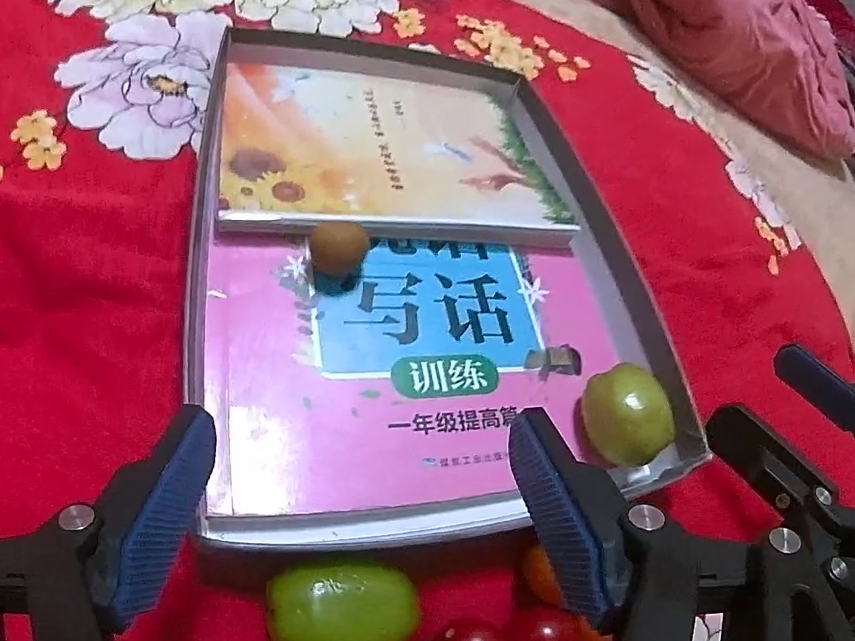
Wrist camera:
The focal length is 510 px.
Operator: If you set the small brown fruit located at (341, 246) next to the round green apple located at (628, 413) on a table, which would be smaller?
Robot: the small brown fruit
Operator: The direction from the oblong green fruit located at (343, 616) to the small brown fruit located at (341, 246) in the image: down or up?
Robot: up
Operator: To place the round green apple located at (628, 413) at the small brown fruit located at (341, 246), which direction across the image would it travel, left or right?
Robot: left
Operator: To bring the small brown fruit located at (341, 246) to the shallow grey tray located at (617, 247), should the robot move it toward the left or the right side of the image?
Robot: right
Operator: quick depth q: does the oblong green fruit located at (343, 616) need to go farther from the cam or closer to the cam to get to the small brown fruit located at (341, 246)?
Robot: farther
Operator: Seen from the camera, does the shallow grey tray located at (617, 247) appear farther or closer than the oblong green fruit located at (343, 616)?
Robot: farther
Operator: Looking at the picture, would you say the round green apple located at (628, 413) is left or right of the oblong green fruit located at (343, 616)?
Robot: right
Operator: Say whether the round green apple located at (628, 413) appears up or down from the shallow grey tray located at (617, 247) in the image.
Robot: down
